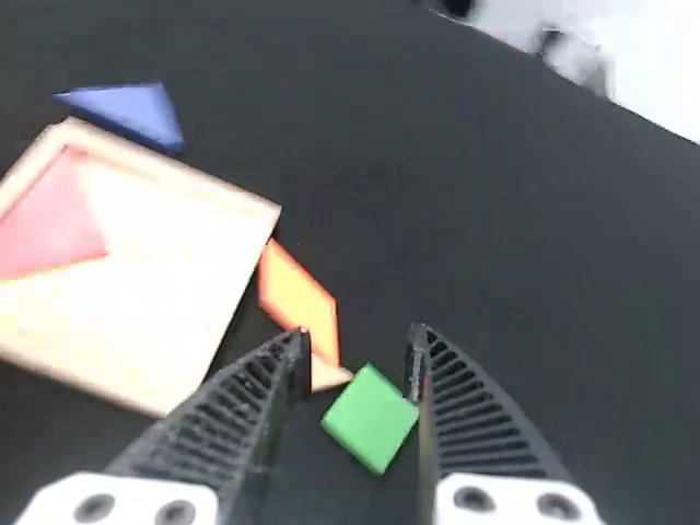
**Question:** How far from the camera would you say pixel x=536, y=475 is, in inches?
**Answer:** Around 3.2 in

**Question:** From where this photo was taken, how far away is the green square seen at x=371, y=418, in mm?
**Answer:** Around 234 mm

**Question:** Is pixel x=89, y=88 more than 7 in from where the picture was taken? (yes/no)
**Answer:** Yes

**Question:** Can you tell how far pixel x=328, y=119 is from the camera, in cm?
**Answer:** Around 30.8 cm

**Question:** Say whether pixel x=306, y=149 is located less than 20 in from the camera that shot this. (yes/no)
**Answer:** Yes

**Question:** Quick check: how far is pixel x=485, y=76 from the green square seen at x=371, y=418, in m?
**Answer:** Around 0.267 m

